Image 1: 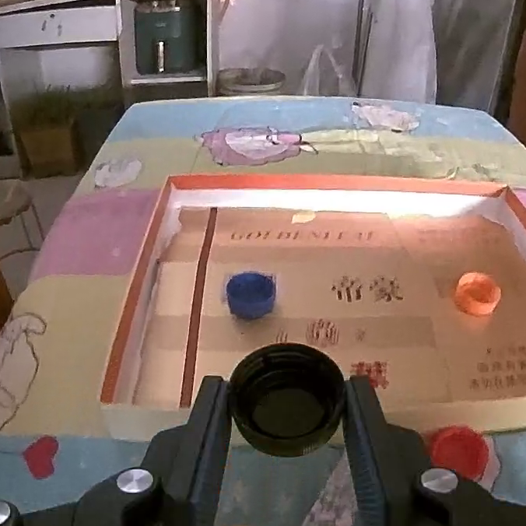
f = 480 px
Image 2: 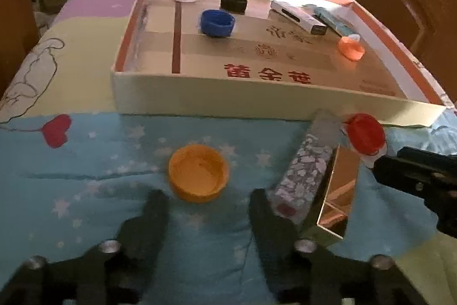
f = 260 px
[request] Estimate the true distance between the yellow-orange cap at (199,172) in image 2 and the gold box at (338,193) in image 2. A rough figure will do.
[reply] 76 millimetres.
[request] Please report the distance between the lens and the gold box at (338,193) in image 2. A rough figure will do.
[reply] 125 millimetres.
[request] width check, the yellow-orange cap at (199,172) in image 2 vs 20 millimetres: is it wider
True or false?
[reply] True.
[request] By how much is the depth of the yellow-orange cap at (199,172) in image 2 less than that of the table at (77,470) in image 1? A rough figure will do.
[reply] 75 millimetres.
